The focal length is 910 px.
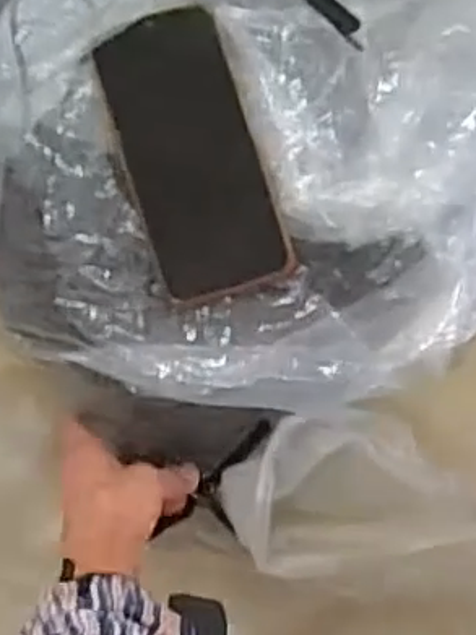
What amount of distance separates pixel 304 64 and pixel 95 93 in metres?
0.12

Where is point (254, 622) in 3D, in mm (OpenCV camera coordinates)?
(11, 221, 641)

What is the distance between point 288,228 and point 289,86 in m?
0.08

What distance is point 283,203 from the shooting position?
52.9 cm

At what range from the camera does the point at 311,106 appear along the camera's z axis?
0.54 m

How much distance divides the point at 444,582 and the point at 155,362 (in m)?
0.26

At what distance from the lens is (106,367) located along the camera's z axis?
54.6cm

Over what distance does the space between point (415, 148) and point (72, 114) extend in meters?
0.20

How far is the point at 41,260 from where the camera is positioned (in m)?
0.54

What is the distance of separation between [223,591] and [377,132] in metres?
0.34

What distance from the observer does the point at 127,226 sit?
1.761ft

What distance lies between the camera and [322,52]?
0.54 m

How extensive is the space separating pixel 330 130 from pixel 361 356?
131 mm

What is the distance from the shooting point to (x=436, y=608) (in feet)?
2.01

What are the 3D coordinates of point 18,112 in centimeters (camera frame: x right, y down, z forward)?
(-12.6, -11.8, 56.1)

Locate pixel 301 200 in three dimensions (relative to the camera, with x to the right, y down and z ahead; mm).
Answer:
(37, -66, 527)

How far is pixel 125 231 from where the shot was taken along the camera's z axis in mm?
536

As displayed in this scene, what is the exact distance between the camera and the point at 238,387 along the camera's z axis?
0.53 meters
